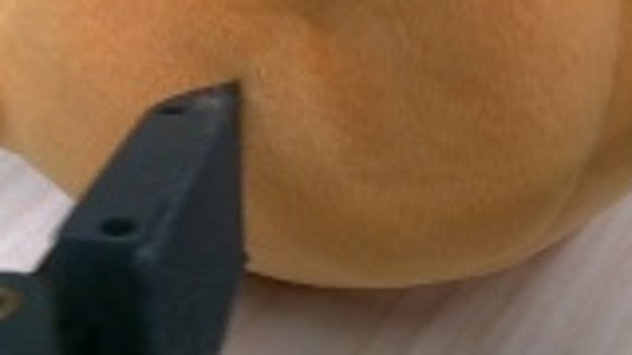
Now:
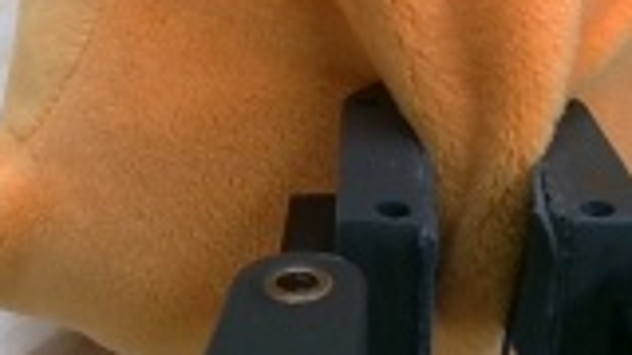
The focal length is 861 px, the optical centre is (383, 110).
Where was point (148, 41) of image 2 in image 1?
out of view
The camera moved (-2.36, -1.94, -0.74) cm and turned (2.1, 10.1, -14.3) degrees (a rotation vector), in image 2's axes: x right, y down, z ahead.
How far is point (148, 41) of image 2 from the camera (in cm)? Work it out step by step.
Match in image 1: out of view, so can't triangulate
Estimated depth ≈ 9.5 cm
